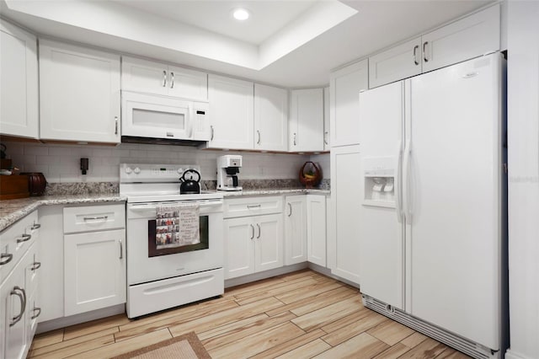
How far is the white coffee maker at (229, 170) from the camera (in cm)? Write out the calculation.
Opposite edges: (229, 154), (229, 191)
Physical size ≈ 38.8 cm
Apparent size = 191 − 154 = 37 px
Focal length ≈ 280 px
Distance from the camera = focal length × physical size ÷ apparent size = 280 × 38.8 ÷ 37 = 293.6 cm
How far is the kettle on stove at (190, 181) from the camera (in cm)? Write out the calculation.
Opposite edges: (189, 168), (189, 194)
Physical size ≈ 25.0 cm
Apparent size = 194 − 168 = 26 px
Distance from the camera = focal length × physical size ÷ apparent size = 280 × 25.0 ÷ 26 = 269.2 cm
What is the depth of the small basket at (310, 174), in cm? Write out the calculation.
Opposite edges: (310, 160), (310, 188)
Physical size ≈ 36.0 cm
Apparent size = 188 − 160 = 28 px
Distance from the camera = focal length × physical size ÷ apparent size = 280 × 36.0 ÷ 28 = 360.0 cm
